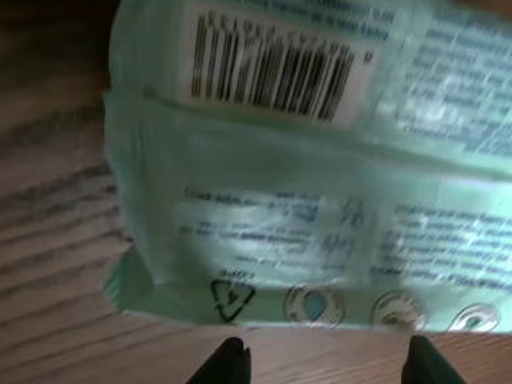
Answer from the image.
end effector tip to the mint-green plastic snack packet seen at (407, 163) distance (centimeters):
5
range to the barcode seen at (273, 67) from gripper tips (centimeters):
6
